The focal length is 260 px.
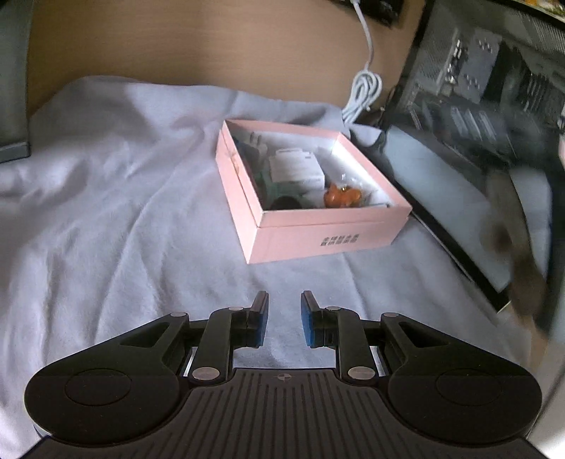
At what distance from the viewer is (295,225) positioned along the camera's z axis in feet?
0.79

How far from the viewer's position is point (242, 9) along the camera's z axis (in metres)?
0.28

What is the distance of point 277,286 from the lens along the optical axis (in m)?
0.25

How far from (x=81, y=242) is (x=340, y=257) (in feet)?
0.93

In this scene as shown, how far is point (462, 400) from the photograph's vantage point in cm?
4.2

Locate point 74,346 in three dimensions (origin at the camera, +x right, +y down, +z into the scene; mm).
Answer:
(-165, 89, 145)

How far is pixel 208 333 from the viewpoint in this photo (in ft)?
0.27

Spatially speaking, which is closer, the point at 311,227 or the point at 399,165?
the point at 311,227

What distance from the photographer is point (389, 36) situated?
37.8 centimetres

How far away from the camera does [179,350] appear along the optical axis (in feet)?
0.25

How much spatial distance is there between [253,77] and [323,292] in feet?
1.10

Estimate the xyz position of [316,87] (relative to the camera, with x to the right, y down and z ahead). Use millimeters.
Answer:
(59, -260, 418)

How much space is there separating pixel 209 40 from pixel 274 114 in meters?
0.15

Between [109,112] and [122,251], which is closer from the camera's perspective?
[122,251]

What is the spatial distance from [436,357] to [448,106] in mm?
404

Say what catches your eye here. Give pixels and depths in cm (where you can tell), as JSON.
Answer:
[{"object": "white adapter", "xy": [295, 168], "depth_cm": 34.5}, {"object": "white cloth", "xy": [106, 229], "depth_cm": 23.0}, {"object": "glass-sided computer case", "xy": [476, 141]}, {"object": "pink cardboard box", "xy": [318, 229], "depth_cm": 25.6}, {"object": "white coiled cable", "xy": [365, 88]}]

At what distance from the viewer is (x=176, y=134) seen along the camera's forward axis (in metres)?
0.31

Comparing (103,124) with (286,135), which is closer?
(103,124)
